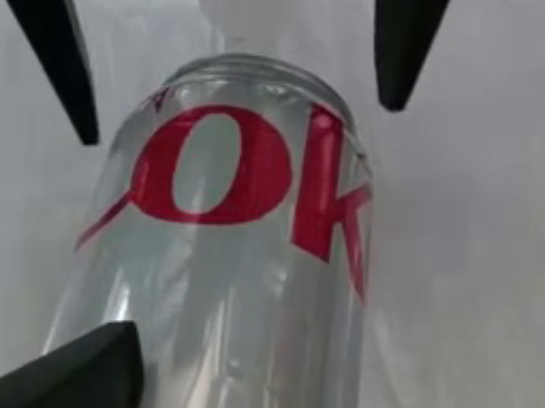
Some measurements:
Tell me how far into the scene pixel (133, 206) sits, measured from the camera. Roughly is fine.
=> 12cm.
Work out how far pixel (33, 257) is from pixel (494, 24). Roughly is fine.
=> 19cm.
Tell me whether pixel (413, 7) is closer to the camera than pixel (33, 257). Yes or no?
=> Yes.
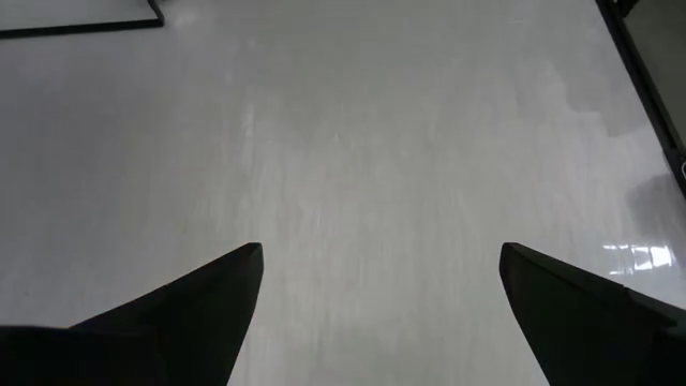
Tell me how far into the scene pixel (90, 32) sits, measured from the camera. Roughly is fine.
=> 36cm.
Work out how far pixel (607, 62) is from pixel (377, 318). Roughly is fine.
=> 32cm.
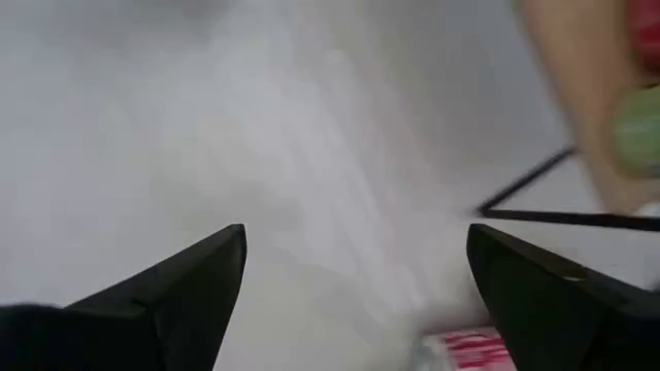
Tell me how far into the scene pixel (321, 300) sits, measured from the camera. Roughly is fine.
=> 32cm.
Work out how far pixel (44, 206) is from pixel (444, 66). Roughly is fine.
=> 40cm.
